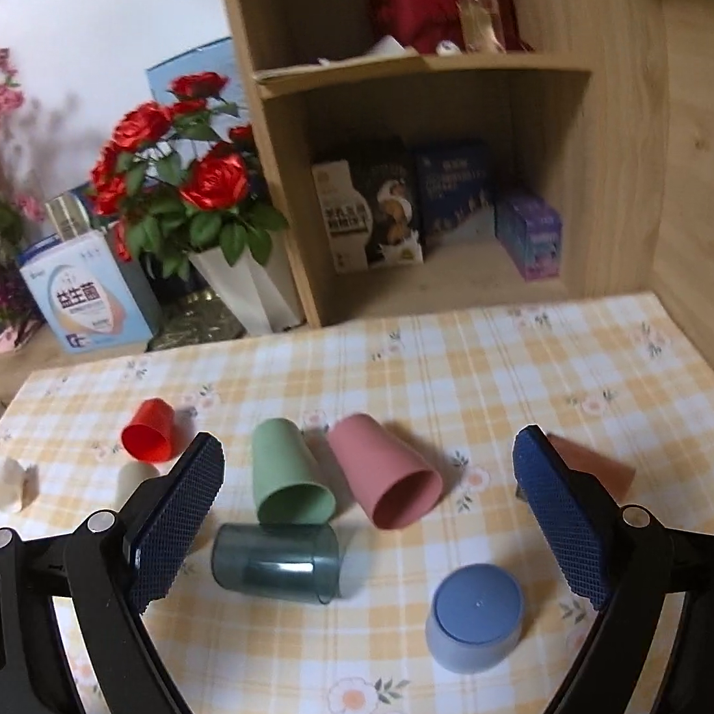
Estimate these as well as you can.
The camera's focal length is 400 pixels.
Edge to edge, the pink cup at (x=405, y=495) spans 6 cm.
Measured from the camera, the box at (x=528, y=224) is 59 cm away.
